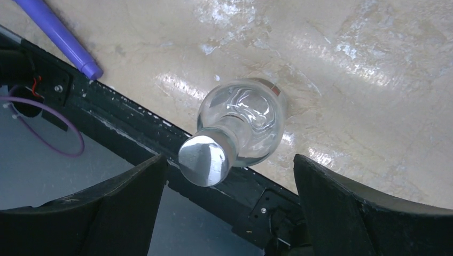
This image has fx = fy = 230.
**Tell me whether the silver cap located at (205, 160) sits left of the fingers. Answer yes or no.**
Yes.

